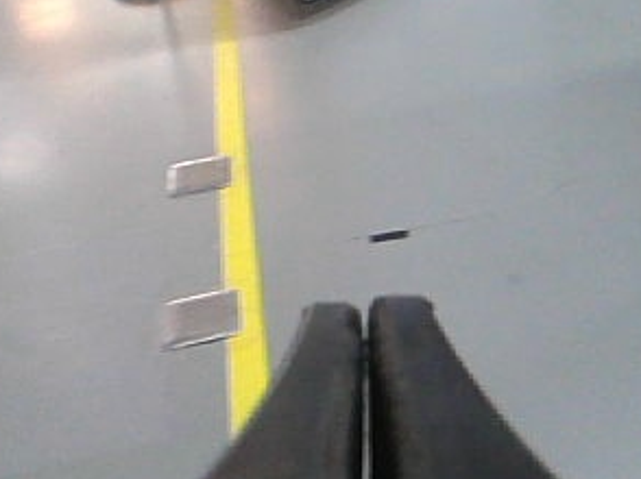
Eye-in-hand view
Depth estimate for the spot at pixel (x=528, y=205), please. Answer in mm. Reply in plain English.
From the lens, the spot at pixel (x=528, y=205) is about 1758 millimetres away.
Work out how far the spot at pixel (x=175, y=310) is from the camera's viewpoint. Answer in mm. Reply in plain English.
Relative to the camera, the spot at pixel (x=175, y=310) sits at a depth of 1686 millimetres.
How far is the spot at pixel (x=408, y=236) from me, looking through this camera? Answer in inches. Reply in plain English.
From where the picture was taken, the spot at pixel (x=408, y=236) is about 68.6 inches away.
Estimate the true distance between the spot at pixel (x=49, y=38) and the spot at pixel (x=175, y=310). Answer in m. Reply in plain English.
The direct distance between the spot at pixel (x=49, y=38) and the spot at pixel (x=175, y=310) works out to 1.344 metres.
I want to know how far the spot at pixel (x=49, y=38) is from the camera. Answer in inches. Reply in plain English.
The spot at pixel (x=49, y=38) appears at a camera distance of 109.3 inches.
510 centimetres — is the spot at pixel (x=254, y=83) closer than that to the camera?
yes
